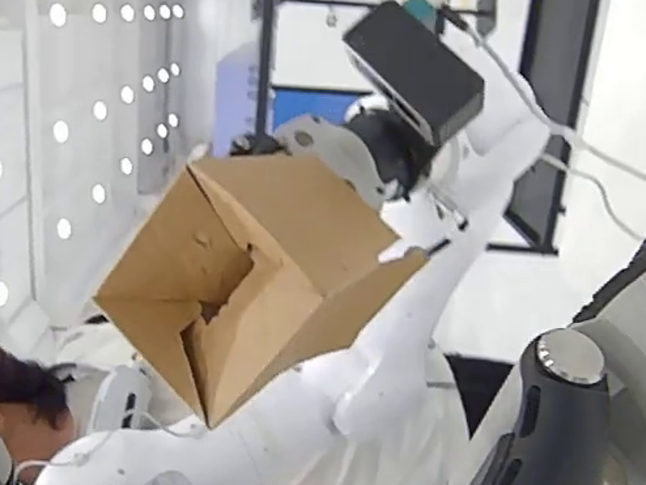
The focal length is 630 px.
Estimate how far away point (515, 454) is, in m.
0.074
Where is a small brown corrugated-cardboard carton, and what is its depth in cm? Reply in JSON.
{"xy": [262, 222], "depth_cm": 26.4}
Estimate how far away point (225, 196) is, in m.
0.275
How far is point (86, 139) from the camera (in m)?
5.784
